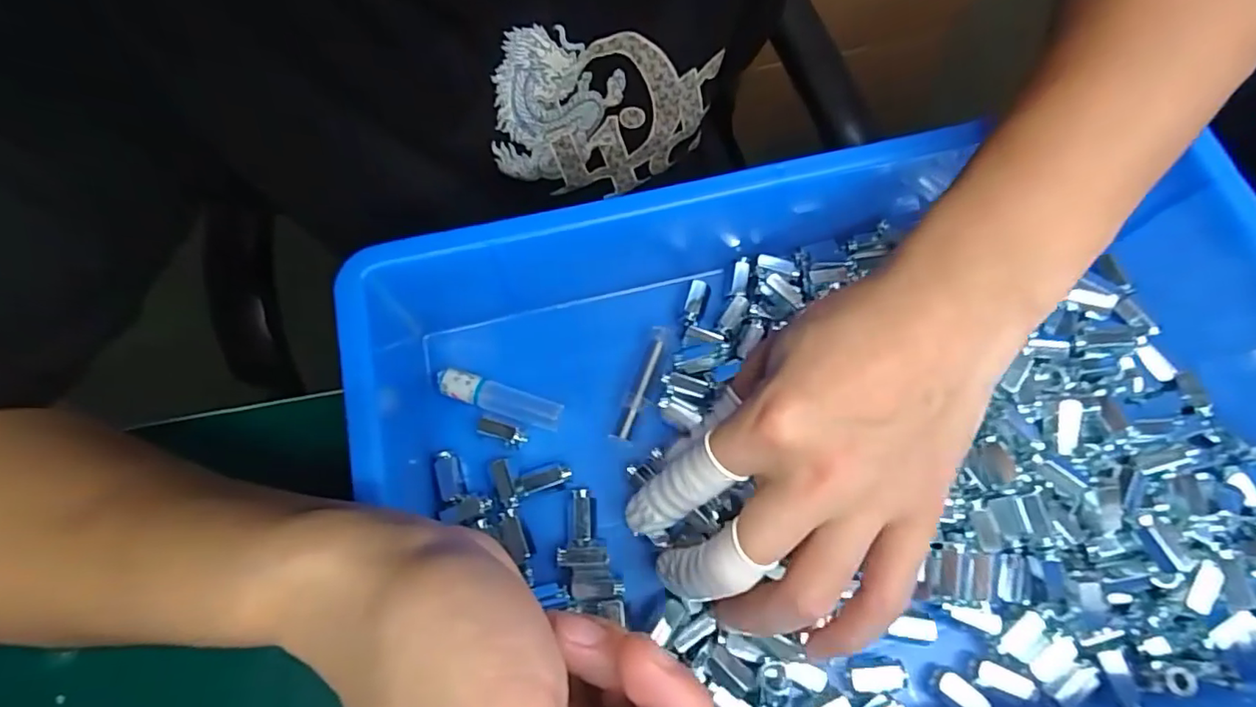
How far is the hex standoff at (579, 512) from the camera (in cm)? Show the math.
Edges: (581, 487), (581, 543)
True span ~ 2.4 cm
Apparent span = 543 - 487 = 56 px
Focal length ~ 580 px
Depth = focal length * true span / apparent span = 580 * 2.4 / 56 = 24.9 cm
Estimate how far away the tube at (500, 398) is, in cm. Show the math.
Edges: (436, 376), (559, 419)
True span ~ 5.9 cm
Apparent span = sqrt((559 - 436)**2 + (419 - 376)**2) = 130 px
Depth = focal length * true span / apparent span = 580 * 5.9 / 130 = 26.3 cm
